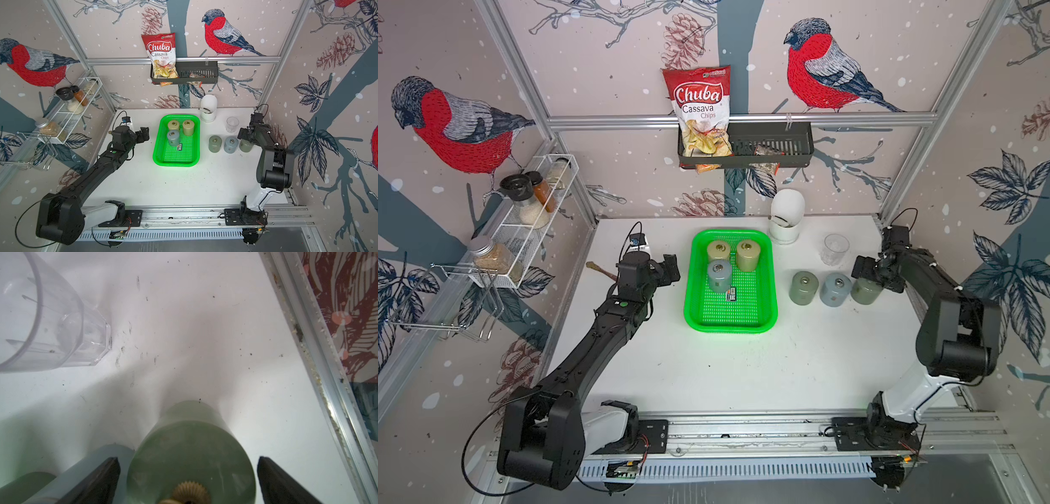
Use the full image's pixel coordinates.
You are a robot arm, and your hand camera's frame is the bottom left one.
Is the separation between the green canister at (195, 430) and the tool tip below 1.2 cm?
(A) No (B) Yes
A

